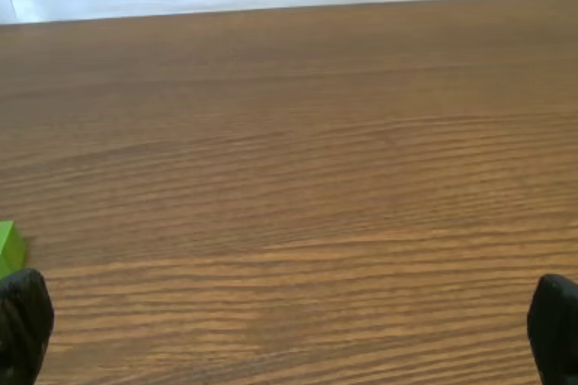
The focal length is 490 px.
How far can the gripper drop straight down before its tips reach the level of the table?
15.9 centimeters.
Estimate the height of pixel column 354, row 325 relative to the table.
0.0 centimeters.
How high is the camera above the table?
24.5 centimeters.
